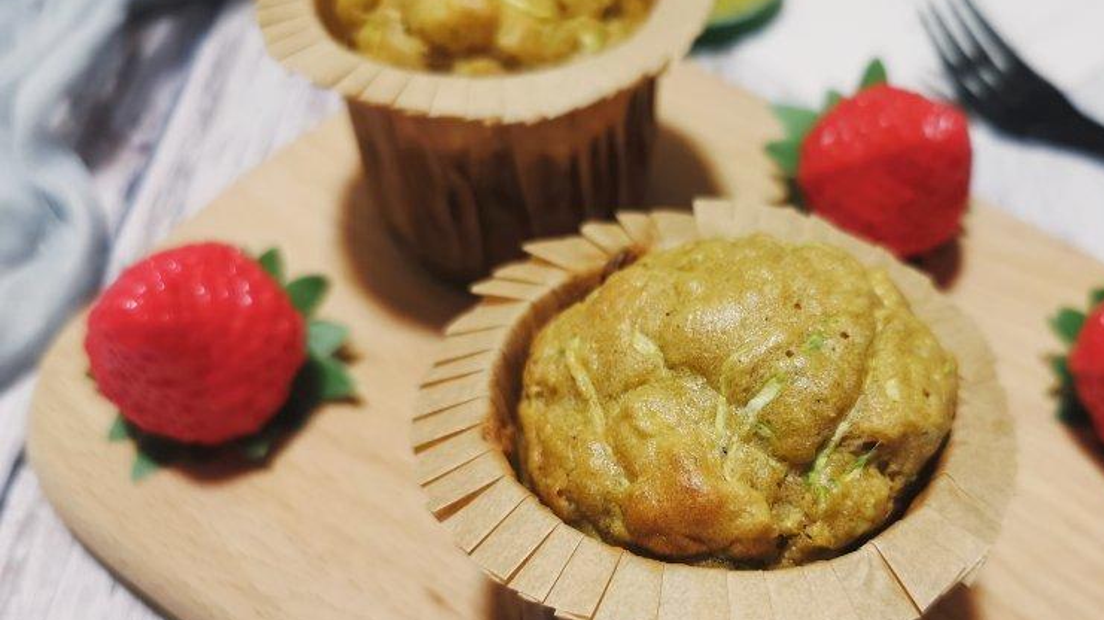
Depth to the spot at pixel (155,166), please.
15.8 inches
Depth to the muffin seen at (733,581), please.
9.5 inches
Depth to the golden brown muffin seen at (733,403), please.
10.1 inches
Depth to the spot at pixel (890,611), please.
9.4 inches
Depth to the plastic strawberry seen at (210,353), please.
11.6 inches
